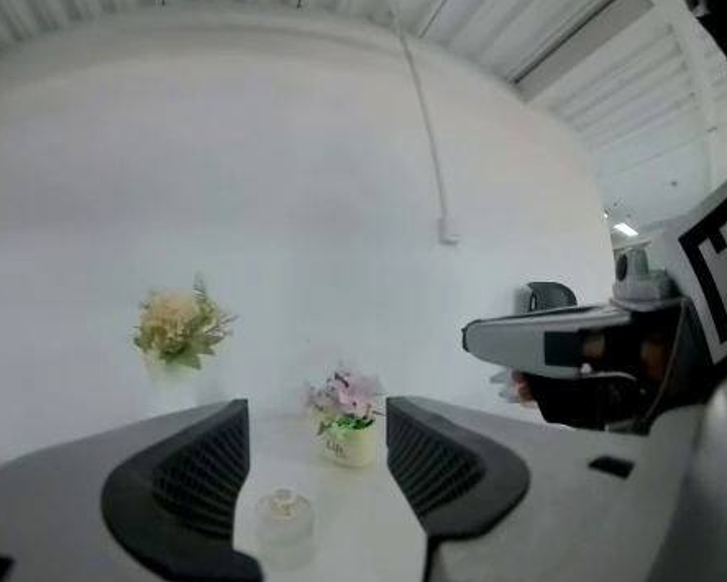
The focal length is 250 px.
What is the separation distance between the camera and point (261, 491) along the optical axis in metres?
0.343

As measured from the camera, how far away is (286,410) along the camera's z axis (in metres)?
0.621

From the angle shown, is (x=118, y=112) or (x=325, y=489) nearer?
(x=325, y=489)

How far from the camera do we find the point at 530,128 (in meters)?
1.320

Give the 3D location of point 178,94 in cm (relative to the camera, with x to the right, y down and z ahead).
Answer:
(-61.2, -69.3, 56.0)

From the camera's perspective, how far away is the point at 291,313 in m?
0.656

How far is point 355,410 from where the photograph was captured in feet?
1.261

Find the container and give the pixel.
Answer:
(283,518)

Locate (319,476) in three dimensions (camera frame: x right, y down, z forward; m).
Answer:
(-0.072, 0.351, 0.398)

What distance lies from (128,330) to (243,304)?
13.13 inches

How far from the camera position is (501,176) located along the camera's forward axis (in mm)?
1084

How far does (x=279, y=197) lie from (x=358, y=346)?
19.80 inches

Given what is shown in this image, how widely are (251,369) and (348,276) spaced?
38.3 centimetres

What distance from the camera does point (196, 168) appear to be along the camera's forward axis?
22.87 inches

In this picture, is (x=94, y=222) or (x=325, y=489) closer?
(x=325, y=489)

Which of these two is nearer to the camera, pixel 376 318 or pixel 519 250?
pixel 376 318

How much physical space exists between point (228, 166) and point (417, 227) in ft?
2.118

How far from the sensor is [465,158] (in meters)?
0.996
